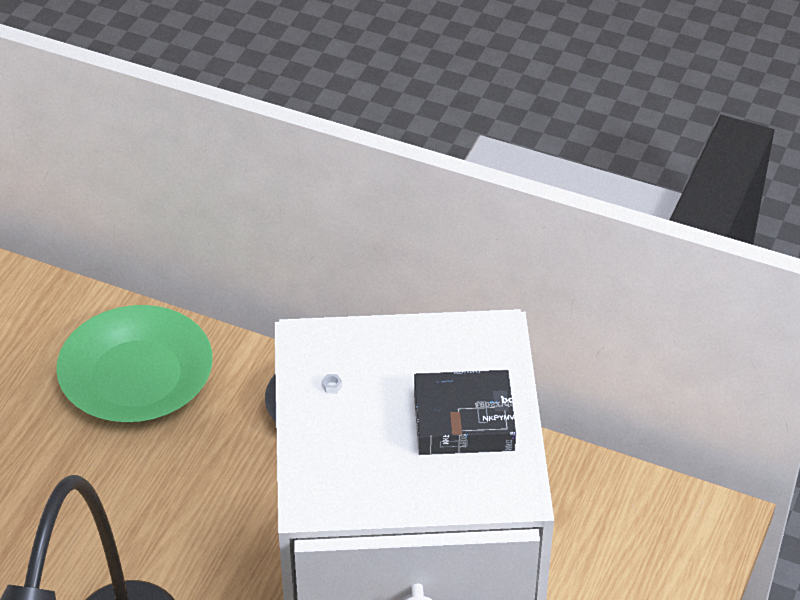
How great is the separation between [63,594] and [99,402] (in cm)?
25.8

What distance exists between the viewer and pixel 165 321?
2315mm

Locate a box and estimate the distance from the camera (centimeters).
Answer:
(464,412), 168.2 centimeters

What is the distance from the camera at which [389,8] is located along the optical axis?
424.1 centimetres

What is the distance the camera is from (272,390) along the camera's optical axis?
223.3cm

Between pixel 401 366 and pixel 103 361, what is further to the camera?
pixel 103 361

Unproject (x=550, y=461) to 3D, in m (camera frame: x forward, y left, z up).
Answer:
(2.193, -0.169, -0.181)

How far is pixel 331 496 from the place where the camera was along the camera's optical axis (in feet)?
5.423

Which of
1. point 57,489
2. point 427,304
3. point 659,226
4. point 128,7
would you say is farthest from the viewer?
point 128,7

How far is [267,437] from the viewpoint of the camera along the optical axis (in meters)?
2.216

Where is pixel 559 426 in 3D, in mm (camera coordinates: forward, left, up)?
(2285, -186, -148)

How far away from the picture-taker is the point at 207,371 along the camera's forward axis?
2.253 meters

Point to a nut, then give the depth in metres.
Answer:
(331,388), 1.725 metres

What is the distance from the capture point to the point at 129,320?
91.25 inches

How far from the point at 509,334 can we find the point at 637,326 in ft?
1.209

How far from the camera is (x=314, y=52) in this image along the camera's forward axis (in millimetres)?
4140

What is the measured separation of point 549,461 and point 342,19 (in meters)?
2.189

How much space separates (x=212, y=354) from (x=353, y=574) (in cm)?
66.2

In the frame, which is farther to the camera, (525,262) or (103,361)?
(103,361)
